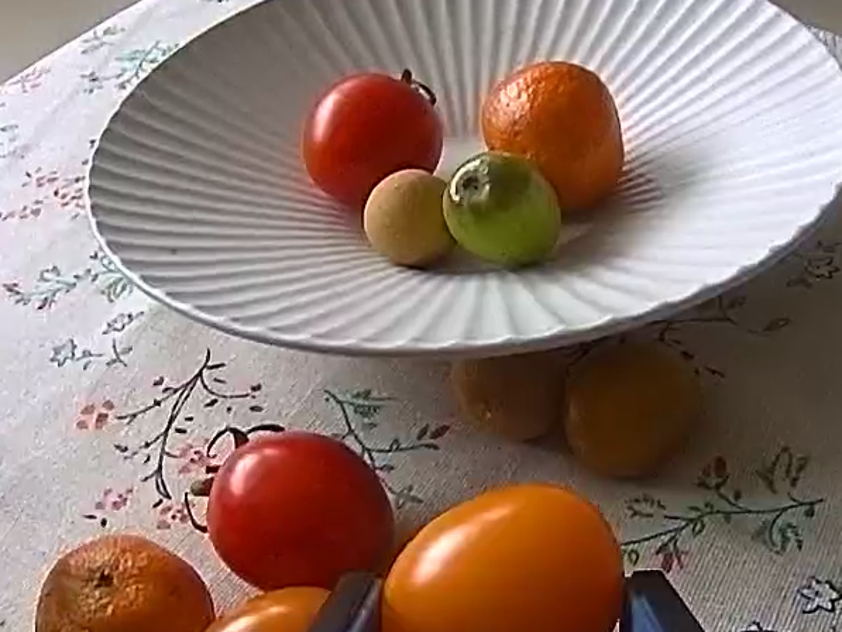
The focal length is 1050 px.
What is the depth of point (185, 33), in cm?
42.5
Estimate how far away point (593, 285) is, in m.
0.24
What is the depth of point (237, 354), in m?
0.27
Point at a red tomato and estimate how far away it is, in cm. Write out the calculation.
Pixel: (302, 511)
Opposite edges: (205, 513), (391, 509)
Size in pixels = √((391 - 205)² + (513 - 509)²) = 186 px
Physical size ≈ 3.7 cm
Distance from the camera = focal length × physical size / size in pixels = 1050 × 3.7 / 186 = 20.9 cm
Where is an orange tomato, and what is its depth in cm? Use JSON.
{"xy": [504, 588], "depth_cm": 13.5}
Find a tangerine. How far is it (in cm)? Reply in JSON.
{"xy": [123, 610], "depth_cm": 18.0}
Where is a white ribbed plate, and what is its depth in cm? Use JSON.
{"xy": [694, 59], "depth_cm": 30.9}
